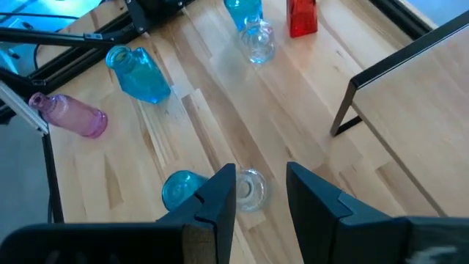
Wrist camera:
### Give an estimate of the overall length of the blue vase located at 141,77.
4.8 inches

### From this photo, how wide is the blue vase located at 141,77?
2.8 inches

### Tell me the distance from the viewpoint to the blue vase located at 141,77.
16.3 inches

